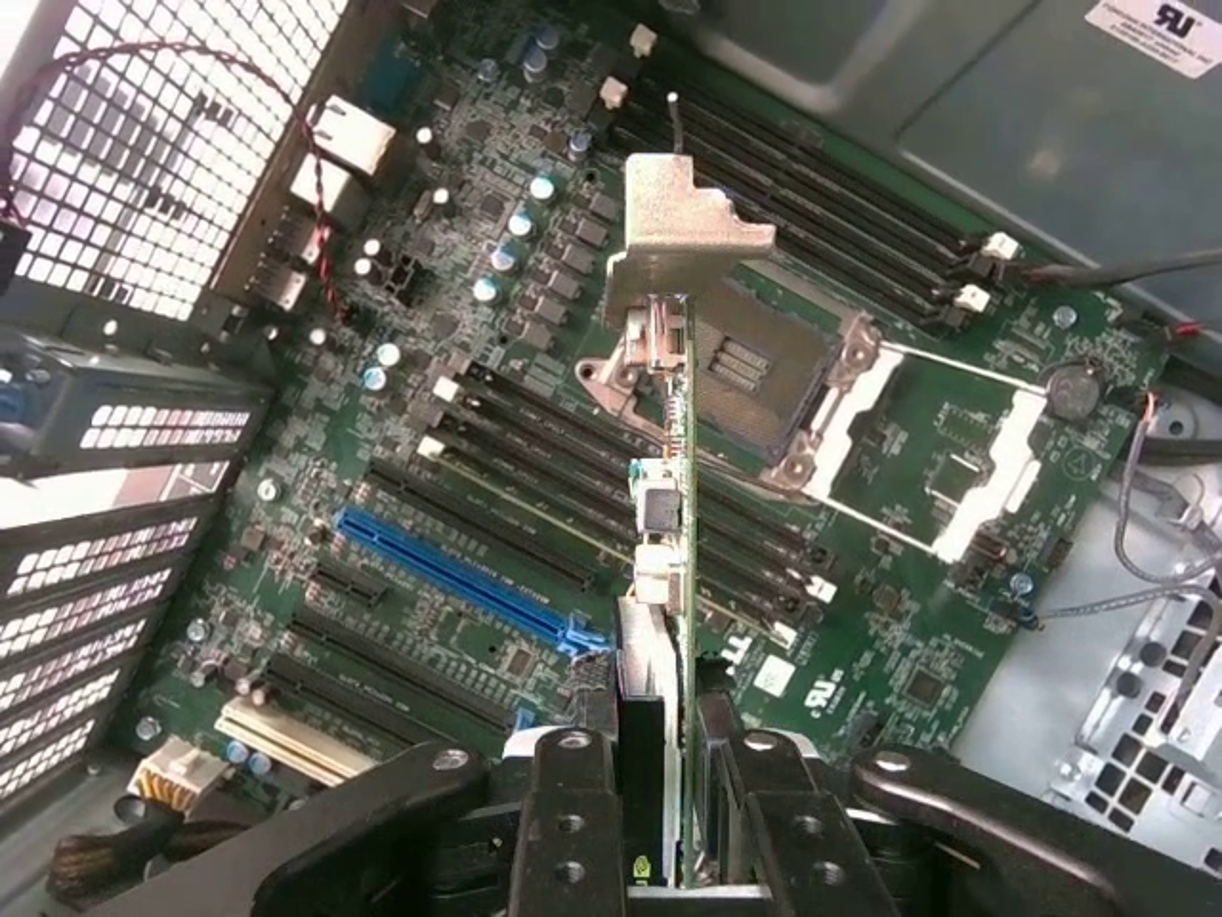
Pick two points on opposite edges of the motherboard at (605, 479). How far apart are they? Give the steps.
Physical size ≈ 29.8 cm
Edge pixels: (269, 335), (1004, 651)
Size in the image = sqrt((1004 - 269)^2 + (651 - 335)^2) = 800 px
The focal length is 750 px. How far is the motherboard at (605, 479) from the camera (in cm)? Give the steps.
Depth = focal length * physical size / size in the image = 750 * 29.8 / 800 = 27.9 cm
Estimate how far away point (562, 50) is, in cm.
26.8
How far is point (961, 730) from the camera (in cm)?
28.7
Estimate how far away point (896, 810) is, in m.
0.095
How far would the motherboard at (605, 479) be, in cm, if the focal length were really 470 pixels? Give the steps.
Depth = focal length * physical size / size in the image = 470 * 29.8 / 800 = 17.5 cm
